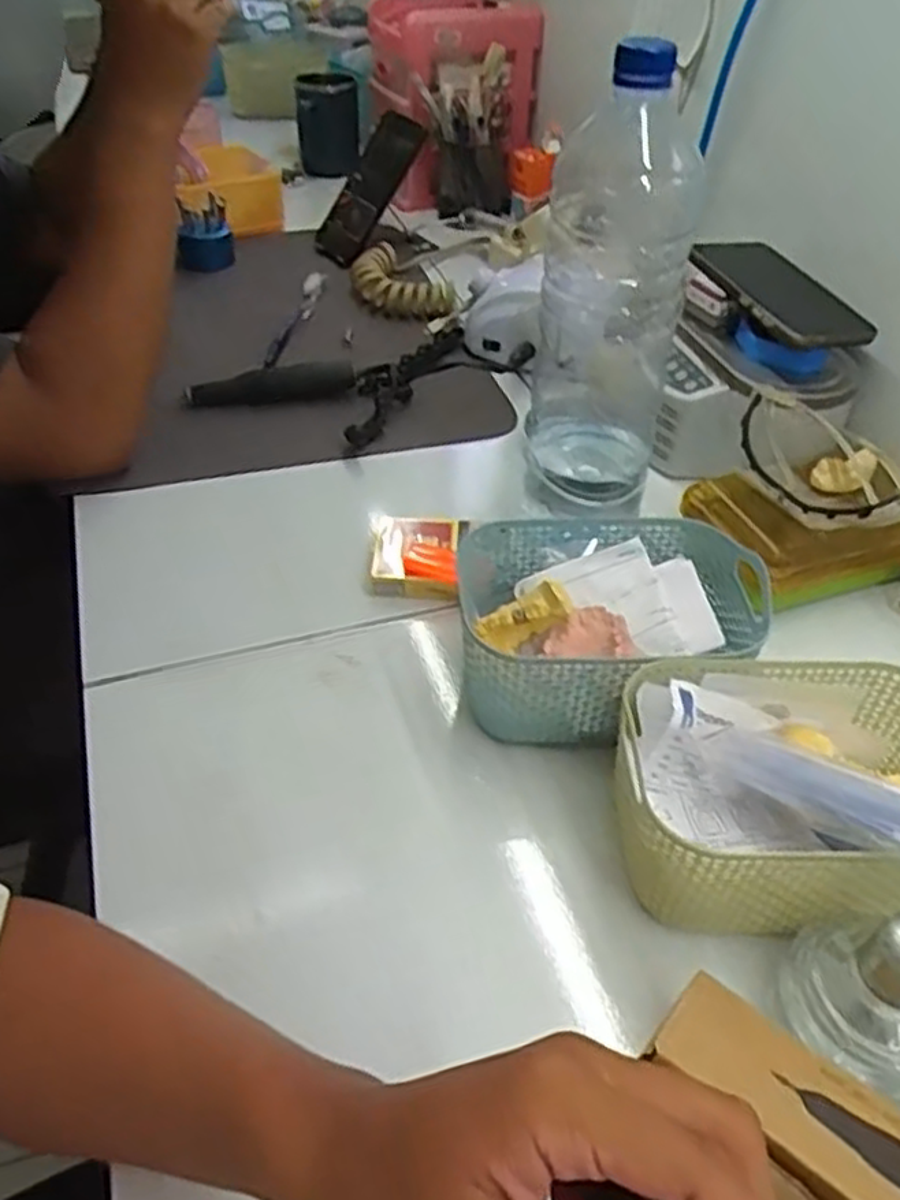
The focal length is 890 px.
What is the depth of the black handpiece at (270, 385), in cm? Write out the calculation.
Edges: (186, 394), (356, 378)
True size ≈ 15.0 cm
Size in pixels = sqrt((356 - 186)^2 + (394 - 378)^2) = 171 px
Distance from the camera = focal length * true size / size in pixels = 890 * 15.0 / 171 = 78.1 cm
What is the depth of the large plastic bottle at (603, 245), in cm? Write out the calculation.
Edges: (651, 36), (575, 506)
True size ≈ 29.9 cm
Size in pixels = sqrt((651 - 575)^2 + (506 - 36)^2) = 476 px
Distance from the camera = focal length * true size / size in pixels = 890 * 29.9 / 476 = 55.9 cm
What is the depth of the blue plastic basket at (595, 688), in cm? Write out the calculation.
Edges: (462, 630), (769, 630)
True size ≈ 18.2 cm
Size in pixels = 769 - 462 = 307 px
Distance from the camera = focal length * true size / size in pixels = 890 * 18.2 / 307 = 52.8 cm
